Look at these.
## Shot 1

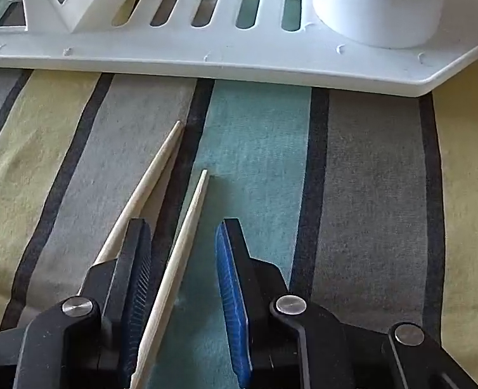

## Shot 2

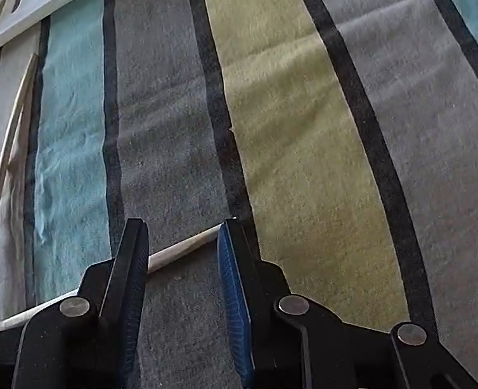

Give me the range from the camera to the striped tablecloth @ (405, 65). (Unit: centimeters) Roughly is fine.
13

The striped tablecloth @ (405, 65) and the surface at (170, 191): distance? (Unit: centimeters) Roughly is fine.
10

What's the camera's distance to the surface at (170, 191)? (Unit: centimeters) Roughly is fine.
15

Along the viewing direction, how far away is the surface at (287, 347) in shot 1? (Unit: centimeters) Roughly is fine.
8

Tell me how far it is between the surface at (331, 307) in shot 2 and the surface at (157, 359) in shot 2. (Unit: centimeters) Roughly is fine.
6

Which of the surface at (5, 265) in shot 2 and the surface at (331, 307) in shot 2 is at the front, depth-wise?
surface at (331, 307) in shot 2

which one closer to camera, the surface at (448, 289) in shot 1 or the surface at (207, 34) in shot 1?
surface at (448, 289) in shot 1

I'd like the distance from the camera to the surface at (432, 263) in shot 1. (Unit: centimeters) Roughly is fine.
13

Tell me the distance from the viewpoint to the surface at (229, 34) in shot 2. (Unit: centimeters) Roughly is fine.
16

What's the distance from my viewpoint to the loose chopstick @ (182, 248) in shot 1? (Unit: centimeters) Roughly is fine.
14

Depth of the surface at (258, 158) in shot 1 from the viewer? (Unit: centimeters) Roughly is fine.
15

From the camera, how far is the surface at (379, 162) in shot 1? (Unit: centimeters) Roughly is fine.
15

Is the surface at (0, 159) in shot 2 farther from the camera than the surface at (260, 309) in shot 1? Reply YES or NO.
YES

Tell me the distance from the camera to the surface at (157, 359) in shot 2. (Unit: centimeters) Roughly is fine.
13

